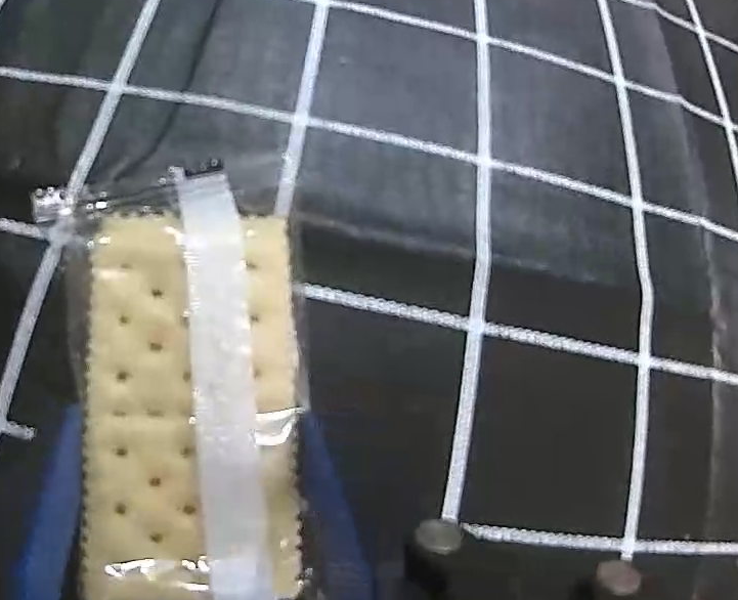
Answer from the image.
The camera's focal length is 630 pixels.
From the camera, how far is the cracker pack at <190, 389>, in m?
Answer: 0.118
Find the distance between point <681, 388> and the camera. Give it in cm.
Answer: 16.6
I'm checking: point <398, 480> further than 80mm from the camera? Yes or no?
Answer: Yes
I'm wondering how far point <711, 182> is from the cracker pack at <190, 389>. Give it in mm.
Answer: 184
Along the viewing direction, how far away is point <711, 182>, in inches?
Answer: 7.7
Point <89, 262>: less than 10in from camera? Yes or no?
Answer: Yes
